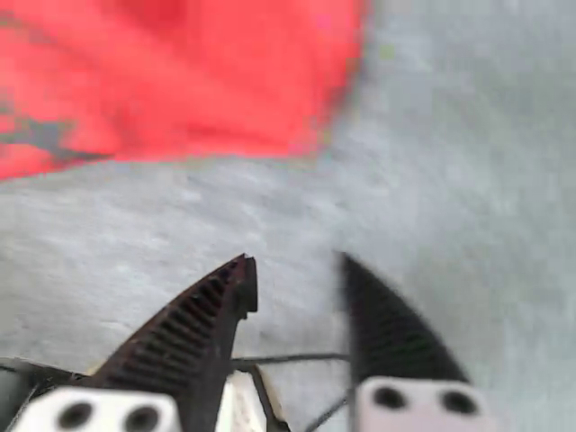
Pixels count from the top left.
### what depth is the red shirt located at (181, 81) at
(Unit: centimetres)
about 18.2 centimetres

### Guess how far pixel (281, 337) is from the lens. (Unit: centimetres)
about 25.0 centimetres

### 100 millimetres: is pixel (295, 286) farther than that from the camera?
yes

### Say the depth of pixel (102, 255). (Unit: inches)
about 9.1 inches

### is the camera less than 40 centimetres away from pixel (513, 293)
yes

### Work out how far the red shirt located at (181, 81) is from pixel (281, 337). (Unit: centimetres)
about 15.7 centimetres

